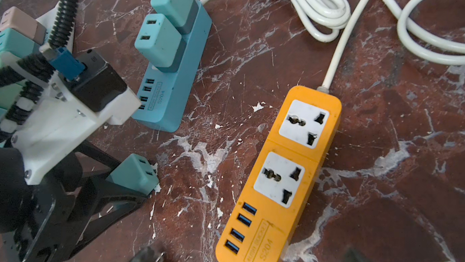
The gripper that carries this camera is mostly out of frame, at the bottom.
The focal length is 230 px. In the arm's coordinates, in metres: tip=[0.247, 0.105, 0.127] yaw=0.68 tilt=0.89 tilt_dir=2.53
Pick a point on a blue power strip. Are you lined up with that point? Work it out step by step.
Blue power strip: pixel (166, 88)
Where the gripper would land if lowered vertically: (284, 244)
Gap right in the picture: about -0.129 m
Gap up in the picture: about 0.149 m
Picture right, in the arm's axes = (cos(yaw), sin(yaw)) = (cos(0.68), sin(0.68)) = (0.778, 0.629)
Picture up, in the arm's axes = (-sin(yaw), cos(yaw)) = (-0.629, 0.778)
Move = gap right * picture right + gap up * picture up = -0.129 * (0.778, 0.629) + 0.149 * (-0.629, 0.778) = (-0.194, 0.035) m
Goal = tip + move = (0.247, 0.105) + (-0.194, 0.035) = (0.053, 0.140) m
Length of the move = sqrt((-0.194)^2 + 0.035^2) = 0.197 m
Lined up (within 0.02 m)? 0.197 >= 0.02, so no
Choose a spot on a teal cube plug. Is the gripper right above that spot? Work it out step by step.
Teal cube plug: pixel (134, 175)
Where the gripper would land if lowered vertically: (284, 244)
Gap right in the picture: about -0.160 m
Gap up in the picture: about 0.058 m
Picture right, in the arm's axes = (cos(yaw), sin(yaw)) = (cos(0.68), sin(0.68)) = (0.778, 0.629)
Picture up, in the arm's axes = (-sin(yaw), cos(yaw)) = (-0.629, 0.778)
Move = gap right * picture right + gap up * picture up = -0.160 * (0.778, 0.629) + 0.058 * (-0.629, 0.778) = (-0.161, -0.056) m
Goal = tip + move = (0.247, 0.105) + (-0.161, -0.056) = (0.086, 0.049) m
Length of the move = sqrt((-0.161)^2 + (-0.056)^2) = 0.170 m
Lined up (within 0.02 m)? 0.170 >= 0.02, so no
